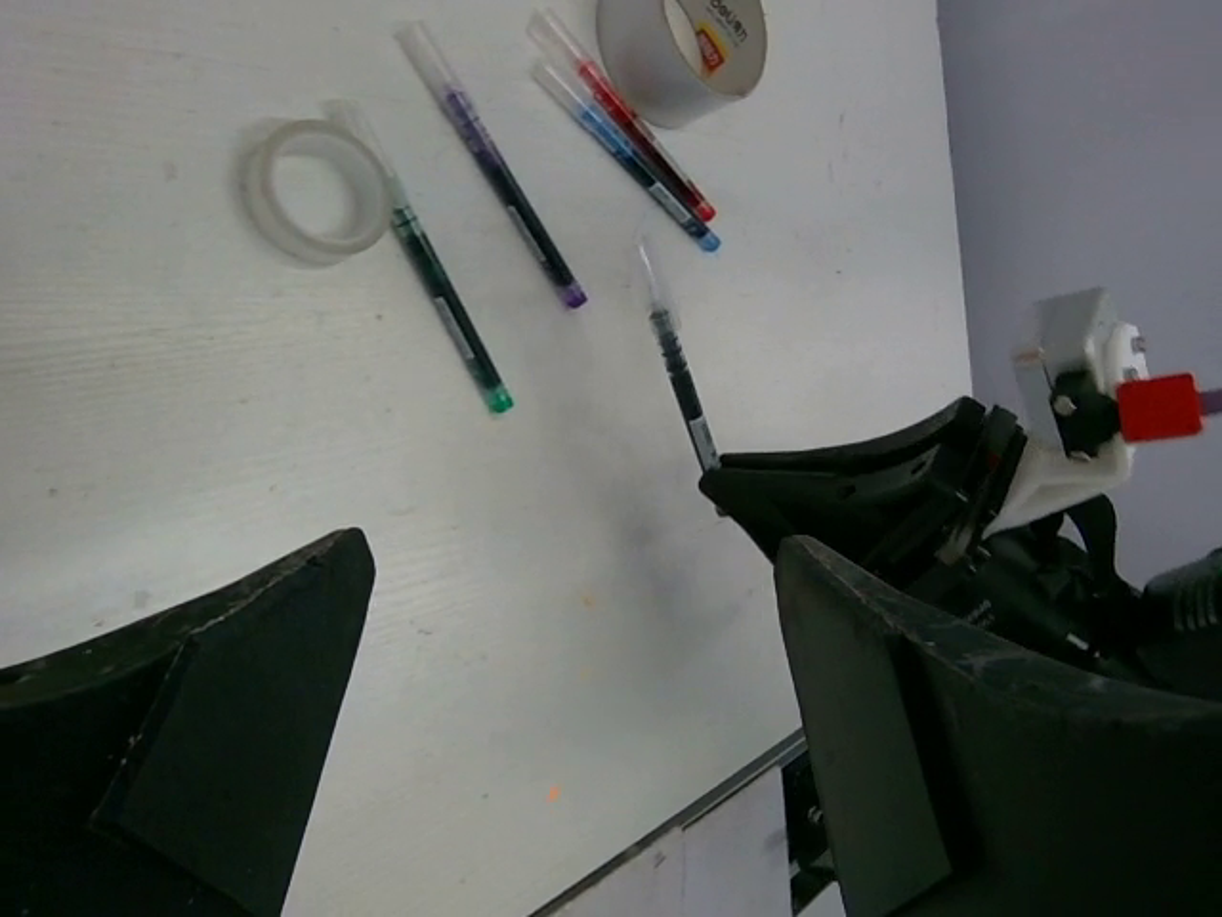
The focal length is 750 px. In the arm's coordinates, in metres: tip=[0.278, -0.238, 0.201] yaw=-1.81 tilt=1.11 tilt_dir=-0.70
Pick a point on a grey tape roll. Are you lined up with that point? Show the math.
Grey tape roll: pixel (676, 71)
Where the gripper would land if lowered vertically: (270, 527)
Error right in the image ≈ 0.172 m
Error up in the image ≈ 0.223 m
Image right, in the arm's axes = (cos(yaw), sin(yaw)) = (cos(-1.81), sin(-1.81)) = (-0.237, -0.972)
Image up, in the arm's axes = (-sin(yaw), cos(yaw)) = (0.972, -0.237)
Move = error right × image right + error up × image up = 0.172 × (-0.237, -0.972) + 0.223 × (0.972, -0.237) = (0.176, -0.220) m
Goal = tip + move = (0.278, -0.238) + (0.176, -0.220) = (0.454, -0.458) m
Distance to move = √(0.176² + (-0.220)²) = 0.282 m
Lined up (within 0.02 m)? 0.282 ≥ 0.02, so no
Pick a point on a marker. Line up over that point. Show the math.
Marker: pixel (569, 94)
Where the gripper would land if lowered vertically: (270, 527)
Error right in the image ≈ 0.133 m
Error up in the image ≈ 0.213 m
Image right, in the arm's axes = (cos(yaw), sin(yaw)) = (cos(-1.81), sin(-1.81)) = (-0.237, -0.972)
Image up, in the arm's axes = (-sin(yaw), cos(yaw)) = (0.972, -0.237)
Move = error right × image right + error up × image up = 0.133 × (-0.237, -0.972) + 0.213 × (0.972, -0.237) = (0.176, -0.180) m
Goal = tip + move = (0.278, -0.238) + (0.176, -0.180) = (0.454, -0.418) m
Distance to move = √(0.176² + (-0.180)²) = 0.252 m
Lined up already (within 0.02 m)? 0.252 ≥ 0.02, so no
